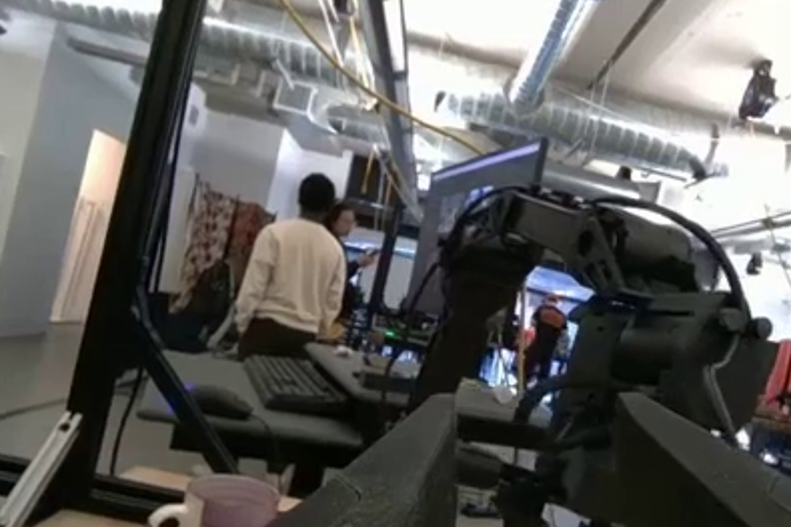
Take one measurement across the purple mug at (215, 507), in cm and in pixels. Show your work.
Actual size ≈ 10.6 cm
Opposite edges: (156, 509), (276, 506)
Size in pixels = √((276 - 156)² + (509 - 506)²) = 120 px
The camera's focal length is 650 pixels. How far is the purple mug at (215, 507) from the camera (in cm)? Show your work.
Depth = focal length · actual size / size in pixels = 650 · 10.6 / 120 = 57.4 cm
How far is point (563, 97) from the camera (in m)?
4.464
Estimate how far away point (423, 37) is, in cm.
434.4
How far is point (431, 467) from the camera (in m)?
0.078
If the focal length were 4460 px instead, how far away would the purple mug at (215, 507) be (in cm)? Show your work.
Depth = focal length · actual size / size in pixels = 4460 · 10.6 / 120 = 394.0 cm
